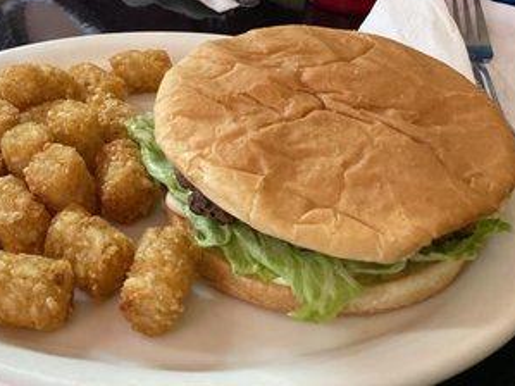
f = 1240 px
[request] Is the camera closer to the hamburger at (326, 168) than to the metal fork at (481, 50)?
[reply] Yes.
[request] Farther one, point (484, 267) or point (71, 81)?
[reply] Of the pair point (484, 267) and point (71, 81), the one farther out is point (71, 81).
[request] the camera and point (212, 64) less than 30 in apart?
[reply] Yes.
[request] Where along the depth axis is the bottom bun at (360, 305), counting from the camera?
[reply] From where the picture was taken, the bottom bun at (360, 305) is about 18.0 in away.
